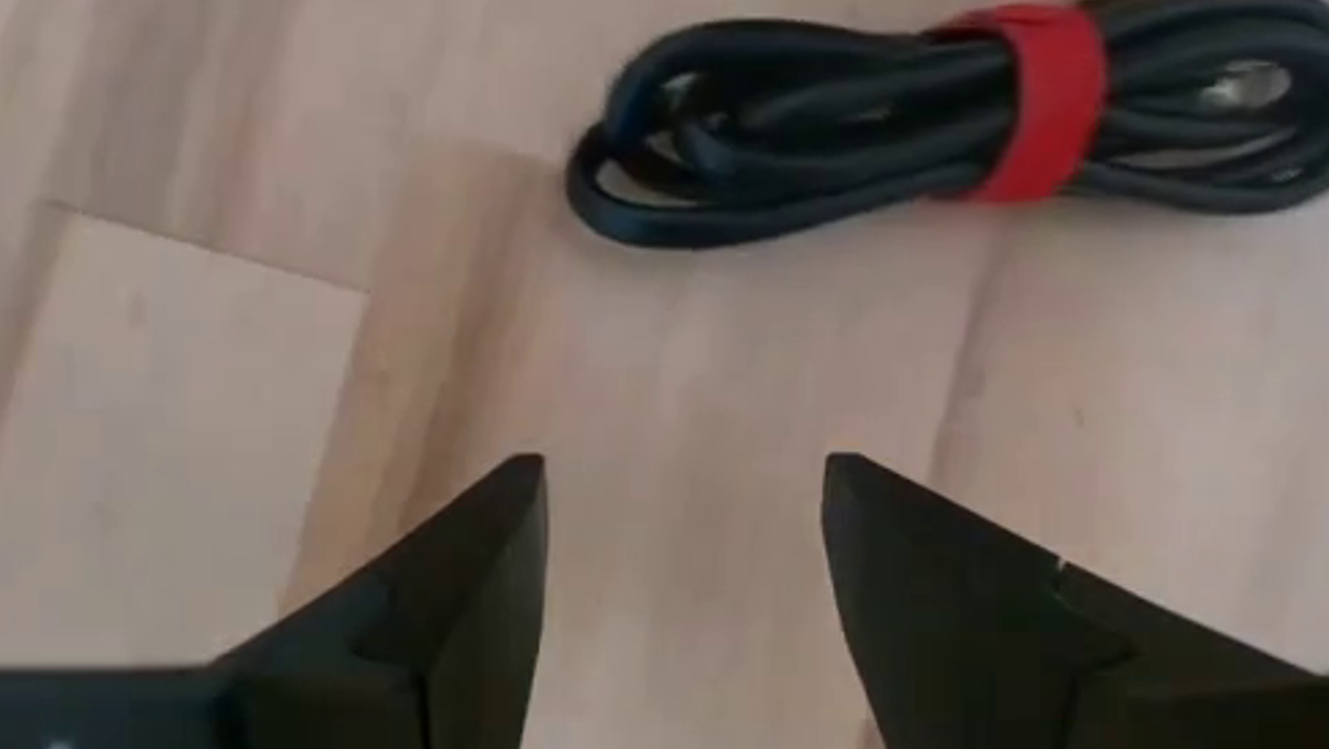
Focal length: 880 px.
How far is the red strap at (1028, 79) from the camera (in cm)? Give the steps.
Real size ≈ 2.7 cm
Edge pixels: (1017, 4), (1046, 198)
Apparent size = √((1046 - 1017)² + (198 - 4)²) = 196 px
Depth = focal length × real size / apparent size = 880 × 2.7 / 196 = 12.1 cm
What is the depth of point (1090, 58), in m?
0.117
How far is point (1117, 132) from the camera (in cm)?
12.5
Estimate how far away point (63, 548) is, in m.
0.116
